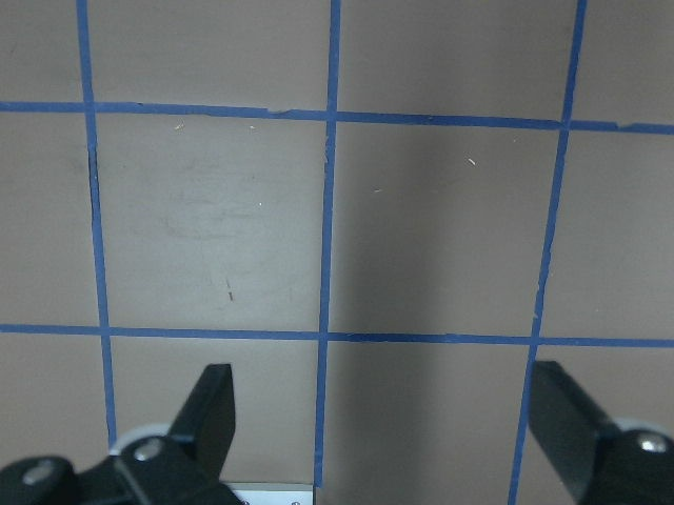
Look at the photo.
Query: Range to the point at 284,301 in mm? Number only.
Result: 533
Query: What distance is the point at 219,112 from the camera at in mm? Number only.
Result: 492
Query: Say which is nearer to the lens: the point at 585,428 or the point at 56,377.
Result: point at 585,428
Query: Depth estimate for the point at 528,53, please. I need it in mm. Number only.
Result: 495
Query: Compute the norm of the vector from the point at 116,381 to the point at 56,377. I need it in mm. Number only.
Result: 66
